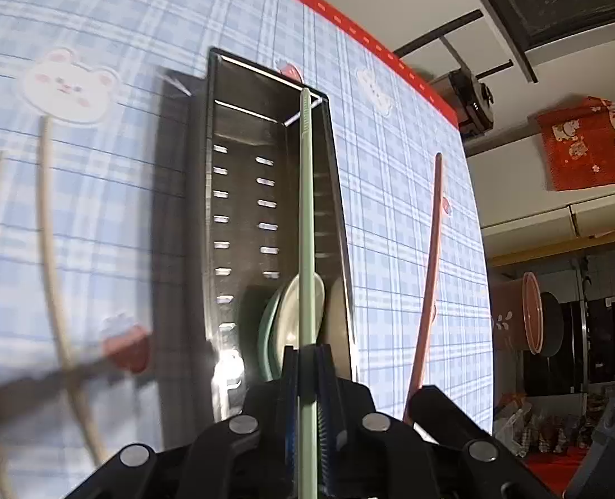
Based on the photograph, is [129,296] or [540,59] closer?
[129,296]

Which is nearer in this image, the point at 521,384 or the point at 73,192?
the point at 73,192

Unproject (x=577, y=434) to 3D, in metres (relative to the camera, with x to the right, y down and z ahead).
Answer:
(2.557, 1.669, 2.142)

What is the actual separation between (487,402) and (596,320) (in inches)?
133.09

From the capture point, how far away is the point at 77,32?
15.5cm

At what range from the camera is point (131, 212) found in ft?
0.549

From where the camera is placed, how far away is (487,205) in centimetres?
167.1

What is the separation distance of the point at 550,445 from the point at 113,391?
11.787ft

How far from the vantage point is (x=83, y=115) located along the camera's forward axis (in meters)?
0.155

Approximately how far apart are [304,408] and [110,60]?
0.732 ft

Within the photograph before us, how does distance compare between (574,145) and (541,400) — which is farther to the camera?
(541,400)

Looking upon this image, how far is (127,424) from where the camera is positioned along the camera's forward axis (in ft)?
0.455

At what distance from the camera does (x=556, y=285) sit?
2.826 meters

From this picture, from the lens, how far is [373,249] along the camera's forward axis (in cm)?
30.3

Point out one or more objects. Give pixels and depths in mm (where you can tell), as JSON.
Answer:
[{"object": "green spoon", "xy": [267, 328], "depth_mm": 185}, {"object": "green chopstick", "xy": [306, 227]}, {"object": "steel utensil tray", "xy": [242, 204], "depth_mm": 218}]

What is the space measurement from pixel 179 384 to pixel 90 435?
0.057 m

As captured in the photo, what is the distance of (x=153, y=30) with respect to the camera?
0.641 ft

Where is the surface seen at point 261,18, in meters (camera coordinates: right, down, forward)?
(-0.043, -0.223, 0.276)
